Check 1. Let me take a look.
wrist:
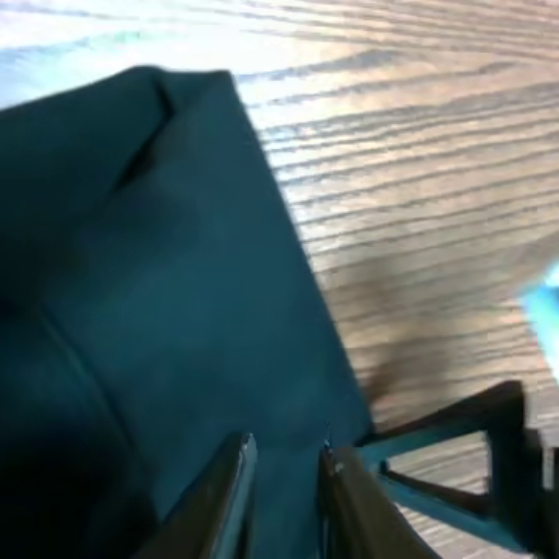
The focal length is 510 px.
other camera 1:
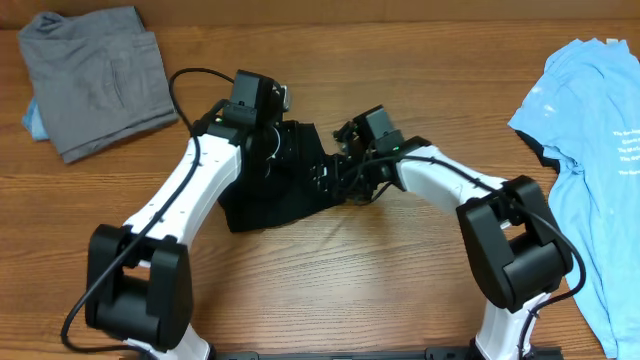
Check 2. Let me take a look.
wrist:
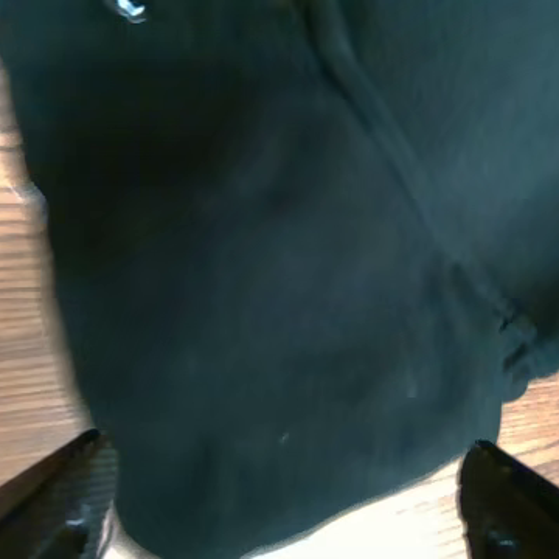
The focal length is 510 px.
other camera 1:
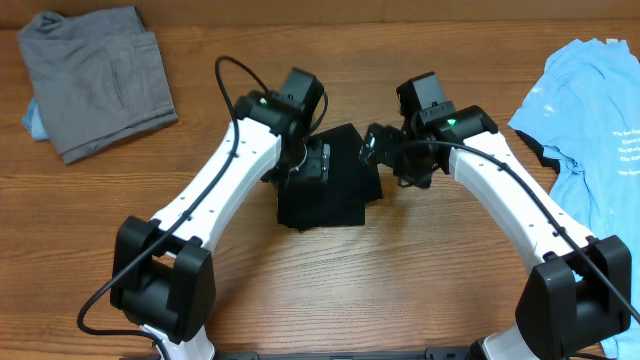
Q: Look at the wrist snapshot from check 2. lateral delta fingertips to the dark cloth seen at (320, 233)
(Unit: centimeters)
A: Around 1 cm to the right.
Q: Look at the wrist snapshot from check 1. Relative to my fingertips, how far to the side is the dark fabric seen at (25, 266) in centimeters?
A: That's 9 cm to the left.
